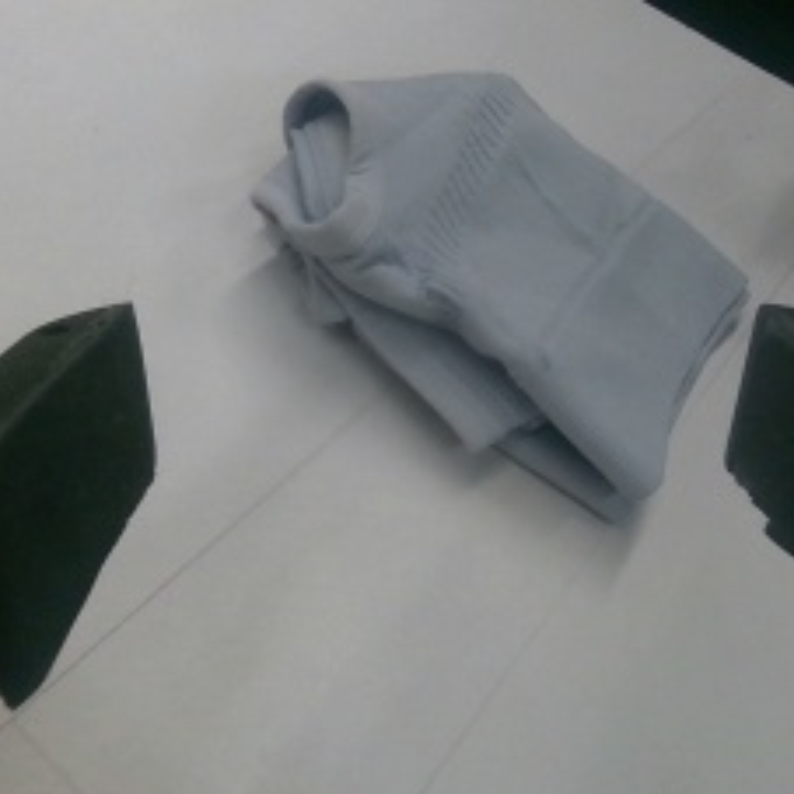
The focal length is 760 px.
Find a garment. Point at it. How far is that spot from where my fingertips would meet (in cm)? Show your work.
Where the fingertips would meet: at (425, 387), depth ≈ 10.8 cm
Garment: at (533, 288), depth ≈ 27.3 cm
Ahead = object depth - fingertip depth = 27.3 - 10.8 = 16.5 cm
Right of the fingertips ≈ 4.6 cm
Down from the fingertips ≈ -4.3 cm
Straight-line distance = √(ahead² + right² + down²) = √(16.5² + 4.6² + (-4.3)²) = 17.7 cm
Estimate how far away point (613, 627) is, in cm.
24.3
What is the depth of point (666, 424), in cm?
26.9
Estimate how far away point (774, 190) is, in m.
0.413
